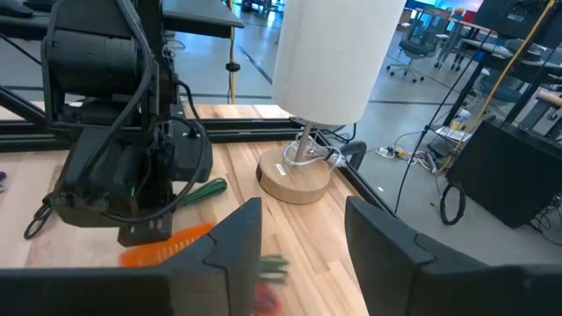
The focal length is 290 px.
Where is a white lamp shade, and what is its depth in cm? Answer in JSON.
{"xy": [336, 31], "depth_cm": 35.0}
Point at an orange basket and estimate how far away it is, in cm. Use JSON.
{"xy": [149, 254], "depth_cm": 32.6}
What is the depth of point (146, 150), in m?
0.27
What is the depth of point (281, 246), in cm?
43.2
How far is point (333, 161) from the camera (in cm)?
58.7
